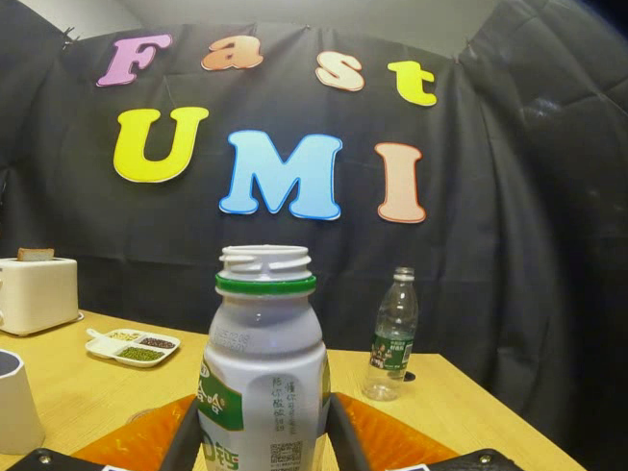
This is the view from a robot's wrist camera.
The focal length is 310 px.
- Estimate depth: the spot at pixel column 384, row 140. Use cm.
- The camera is 91.0 cm from the spot at pixel column 384, row 140.
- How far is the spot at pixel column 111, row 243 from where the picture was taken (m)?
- 0.794 m from the camera.
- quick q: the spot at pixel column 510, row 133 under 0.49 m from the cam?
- no
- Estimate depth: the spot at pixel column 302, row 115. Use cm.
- Its depth is about 89.1 cm.
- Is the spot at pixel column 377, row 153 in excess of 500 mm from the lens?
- yes
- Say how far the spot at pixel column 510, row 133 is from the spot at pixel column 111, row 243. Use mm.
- About 1369 mm.
